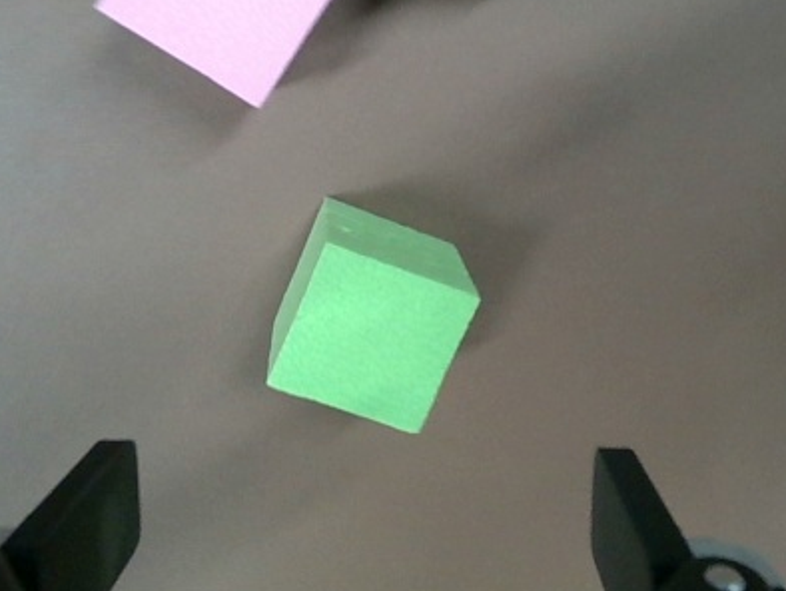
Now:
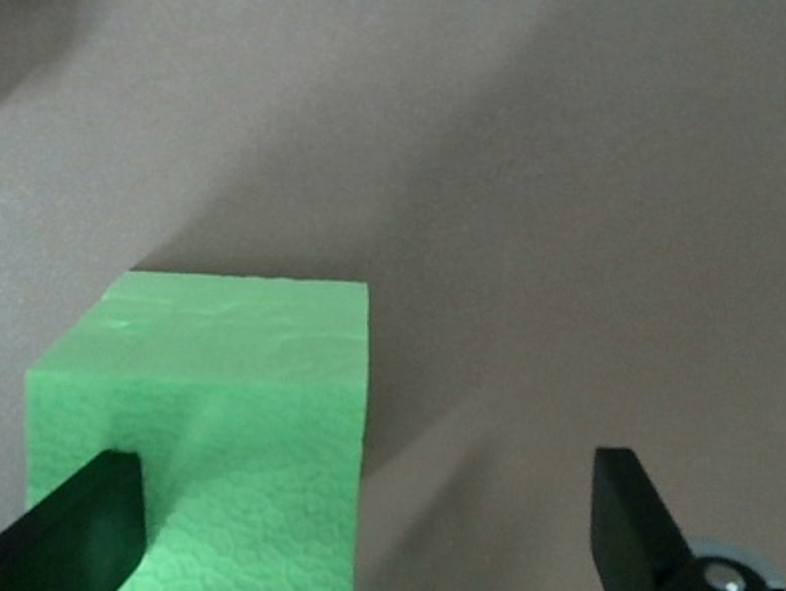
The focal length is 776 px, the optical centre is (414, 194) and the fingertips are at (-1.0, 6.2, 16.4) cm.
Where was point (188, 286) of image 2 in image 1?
[367, 217]
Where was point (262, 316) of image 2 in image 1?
[413, 247]
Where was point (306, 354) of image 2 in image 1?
[447, 274]
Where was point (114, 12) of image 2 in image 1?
[372, 54]
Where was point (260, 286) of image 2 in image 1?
[403, 229]
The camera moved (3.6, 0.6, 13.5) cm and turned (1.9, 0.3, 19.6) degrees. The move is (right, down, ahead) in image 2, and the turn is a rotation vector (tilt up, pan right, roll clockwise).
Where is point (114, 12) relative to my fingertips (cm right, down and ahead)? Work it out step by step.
In image 1: (372, 54)
Lens distortion: small
Corrected for the turn = (372, 54) rotated by (-1.9, -0.3, -19.6) degrees = (328, 103)
Parallax in x = 328 - 114 = 214 px
Pixels from centre = 328 - 414 = -86 px
Depth = (focal length * move right - pixels from centre * move ahead) / parallax = (776 * 3.6 - (-86) * 13.5) / 214 = (2793.6 - (-1161)) / 214 = 3954.6 / 214 = 18.5 cm
Right of the camera = (x - centre x) * depth / focal length = (114 - 414) * 18.5 / 776 = -7.2 cm
Down from the camera = (y - centre y) * depth / focal length = (12 - 194) * 18.5 / 776 = -4.3 cm
Offset = (right, down, depth) - fingertips = (-7.2, -4.3, 18.5) - (-1.0, 6.2, 16.4) = (-6.2, -10.5, 2.1) cm
Is that point where the fingertips would close? no
